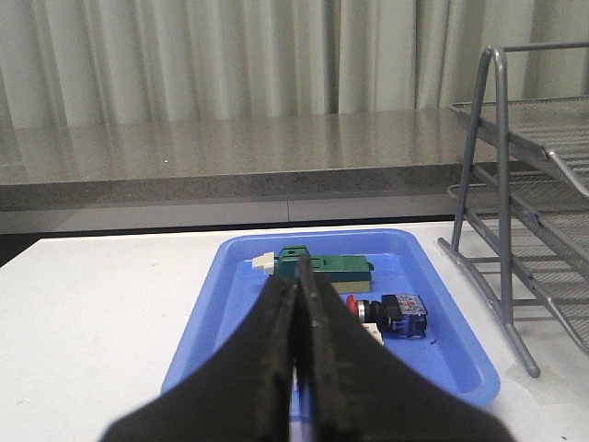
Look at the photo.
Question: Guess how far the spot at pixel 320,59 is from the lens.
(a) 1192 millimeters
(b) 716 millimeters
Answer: a

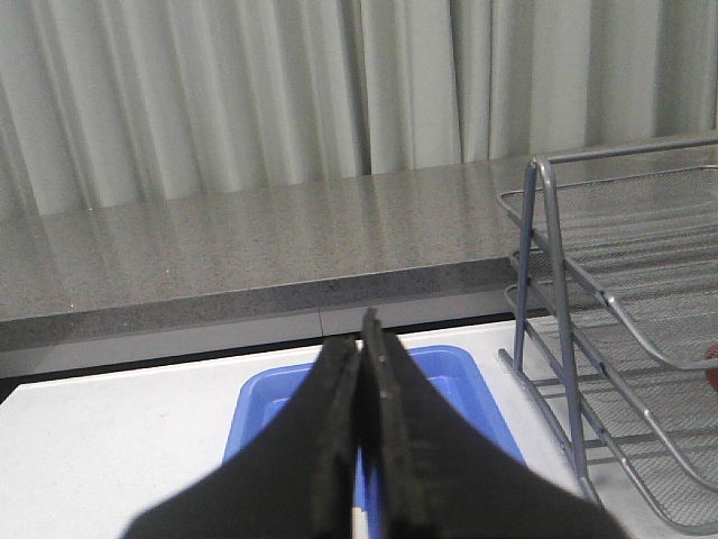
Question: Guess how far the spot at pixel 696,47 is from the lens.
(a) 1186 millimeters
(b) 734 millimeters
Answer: a

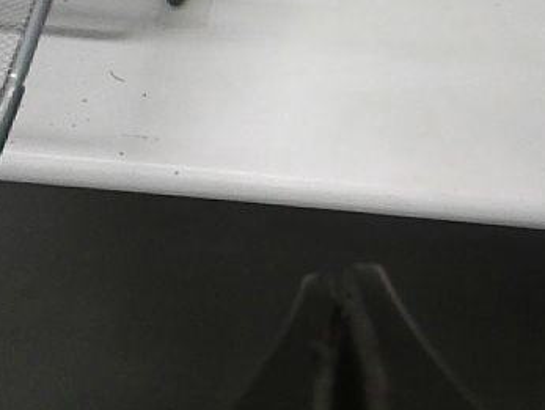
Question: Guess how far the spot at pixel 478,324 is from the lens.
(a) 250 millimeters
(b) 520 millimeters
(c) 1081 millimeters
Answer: c

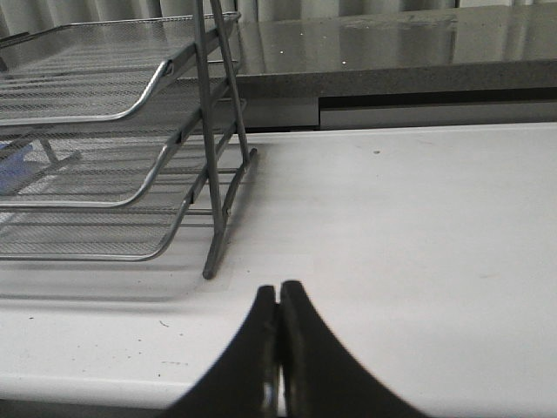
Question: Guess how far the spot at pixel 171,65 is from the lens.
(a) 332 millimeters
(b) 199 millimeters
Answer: a

